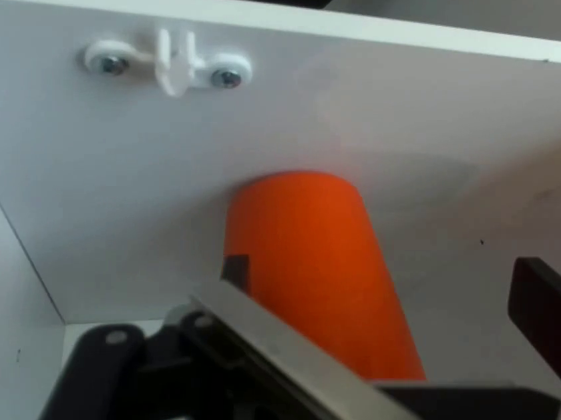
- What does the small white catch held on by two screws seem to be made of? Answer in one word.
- Plastic
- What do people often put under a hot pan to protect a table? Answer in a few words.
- A trivet or heat pad
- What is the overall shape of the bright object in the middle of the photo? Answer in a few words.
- A tapered cylinder
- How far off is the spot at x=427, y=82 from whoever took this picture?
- Roughly 14.7 centimeters.
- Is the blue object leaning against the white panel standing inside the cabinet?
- The object against the white panel is orange, not blue.
